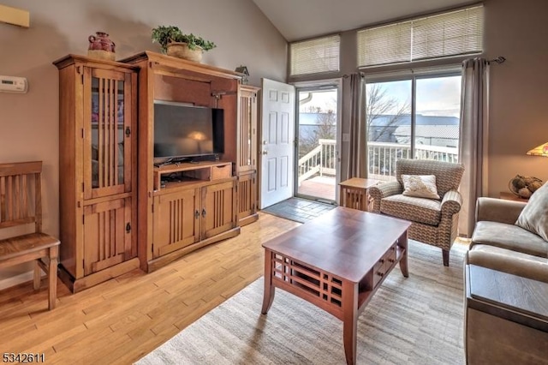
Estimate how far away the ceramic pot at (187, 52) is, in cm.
288.5
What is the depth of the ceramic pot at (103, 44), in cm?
251.4
